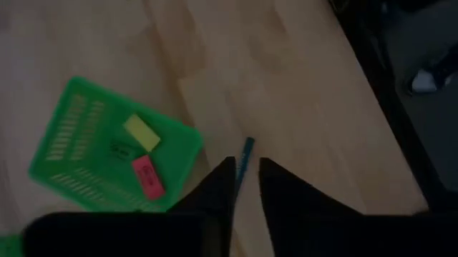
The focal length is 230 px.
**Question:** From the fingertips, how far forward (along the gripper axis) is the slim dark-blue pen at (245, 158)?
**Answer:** ~14.4 centimetres

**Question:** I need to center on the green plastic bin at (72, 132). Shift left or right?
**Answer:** left

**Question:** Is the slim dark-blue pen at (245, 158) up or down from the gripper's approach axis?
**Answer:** down

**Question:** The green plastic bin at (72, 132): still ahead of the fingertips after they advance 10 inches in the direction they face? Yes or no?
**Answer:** no

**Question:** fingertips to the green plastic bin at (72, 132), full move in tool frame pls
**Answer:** left: 18.8 centimetres, down: 3.5 centimetres, forward: 14.5 centimetres

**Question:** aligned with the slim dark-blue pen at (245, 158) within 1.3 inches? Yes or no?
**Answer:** no

